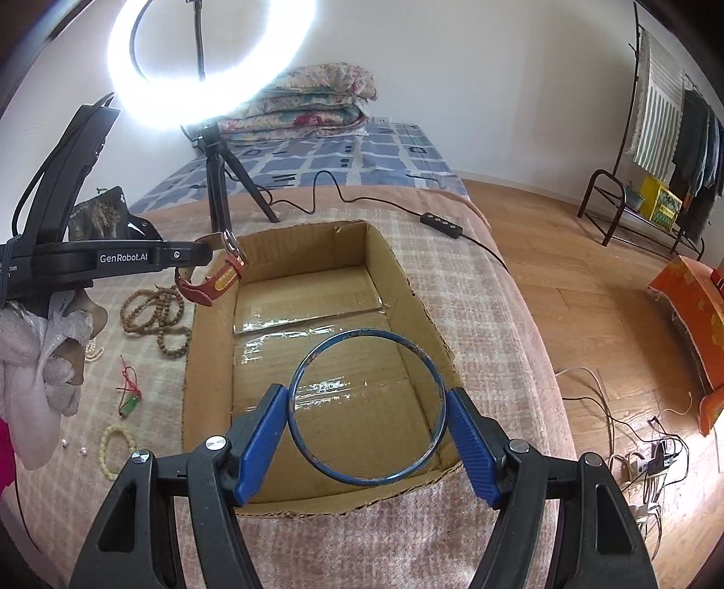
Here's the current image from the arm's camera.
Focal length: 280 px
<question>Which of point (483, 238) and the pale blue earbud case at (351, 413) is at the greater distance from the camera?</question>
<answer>I can't see the pale blue earbud case here.</answer>
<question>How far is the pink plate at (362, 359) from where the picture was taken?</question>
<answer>I can't answer that: there isn't a pink plate in the photo.</answer>
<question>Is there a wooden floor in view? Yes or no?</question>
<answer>yes</answer>
